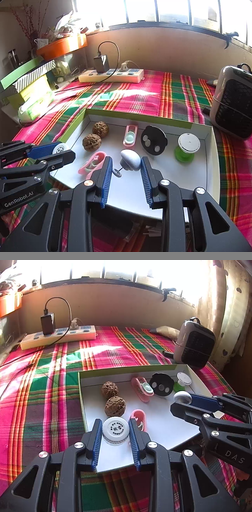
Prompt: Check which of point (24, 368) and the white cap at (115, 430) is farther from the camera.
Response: point (24, 368)

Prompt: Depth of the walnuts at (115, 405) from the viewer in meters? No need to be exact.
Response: 0.15

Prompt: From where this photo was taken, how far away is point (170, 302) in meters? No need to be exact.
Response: 0.48

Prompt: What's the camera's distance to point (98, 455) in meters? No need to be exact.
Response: 0.08

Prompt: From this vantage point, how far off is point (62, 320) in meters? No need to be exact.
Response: 0.41

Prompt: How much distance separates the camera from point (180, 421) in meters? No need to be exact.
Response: 0.18

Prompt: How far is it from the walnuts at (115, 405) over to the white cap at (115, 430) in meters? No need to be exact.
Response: 0.05

